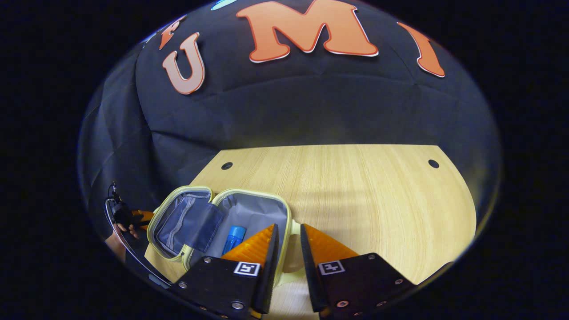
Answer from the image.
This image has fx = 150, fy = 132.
<question>Let me know whether the wooden bench at (x=364, y=195) is farther from the camera than 6 in.</question>
<answer>Yes.</answer>
<question>Let me know whether the blue bottle at (x=234, y=235) is farther from the camera than 5.9 in.</question>
<answer>Yes.</answer>
<question>Let me know whether the point at (x=254, y=89) is farther from the camera than 30 in.</question>
<answer>No.</answer>
<question>Let me know whether the point at (x=344, y=149) is farther from the camera than 40 in.</question>
<answer>No.</answer>
<question>Let me know whether the point at (x=187, y=176) is farther from the camera than 20 in.</question>
<answer>Yes.</answer>
